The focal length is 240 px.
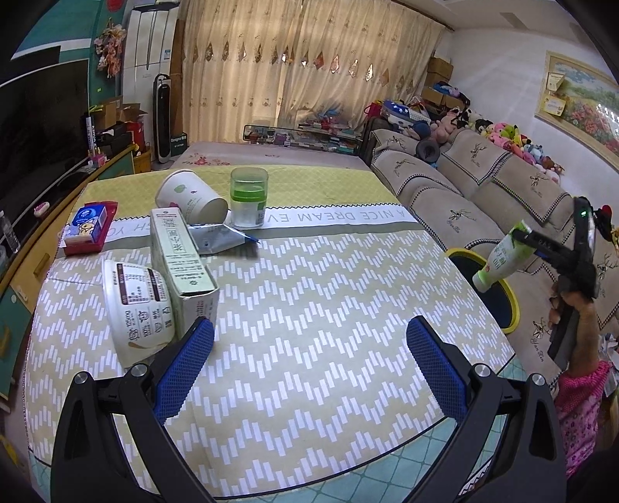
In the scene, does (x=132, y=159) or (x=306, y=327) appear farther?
(x=132, y=159)

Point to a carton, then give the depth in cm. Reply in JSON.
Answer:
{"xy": [182, 259], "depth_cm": 16.4}

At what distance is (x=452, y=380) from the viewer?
6.4 cm

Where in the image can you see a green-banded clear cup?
[248, 197]

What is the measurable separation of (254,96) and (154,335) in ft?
9.39

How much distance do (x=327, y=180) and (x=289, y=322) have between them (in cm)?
30.9

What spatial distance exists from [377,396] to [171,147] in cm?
273.0

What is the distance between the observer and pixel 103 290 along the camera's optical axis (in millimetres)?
115

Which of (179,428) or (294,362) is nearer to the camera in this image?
(179,428)

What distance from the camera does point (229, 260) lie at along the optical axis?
26.7cm

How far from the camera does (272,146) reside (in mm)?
2257

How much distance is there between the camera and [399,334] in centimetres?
23.2

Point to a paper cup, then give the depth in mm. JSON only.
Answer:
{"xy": [190, 197], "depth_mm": 262}

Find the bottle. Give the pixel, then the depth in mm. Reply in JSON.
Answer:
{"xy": [503, 259], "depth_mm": 302}

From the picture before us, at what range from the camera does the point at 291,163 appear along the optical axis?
1.94 m

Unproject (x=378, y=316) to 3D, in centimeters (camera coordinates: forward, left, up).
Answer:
(24.6, -7.7, -6.6)

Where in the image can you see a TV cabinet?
(23, 252)

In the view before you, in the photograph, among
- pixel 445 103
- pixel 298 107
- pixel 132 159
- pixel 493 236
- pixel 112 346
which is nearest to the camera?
pixel 112 346

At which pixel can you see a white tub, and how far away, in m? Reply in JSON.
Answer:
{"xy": [135, 306], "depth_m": 0.129}

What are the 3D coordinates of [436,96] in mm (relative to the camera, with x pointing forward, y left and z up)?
(1831, -1374, 1696)

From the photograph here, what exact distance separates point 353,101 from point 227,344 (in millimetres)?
2964

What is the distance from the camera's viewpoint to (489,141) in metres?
1.42

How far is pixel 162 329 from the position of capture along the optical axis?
0.15 meters
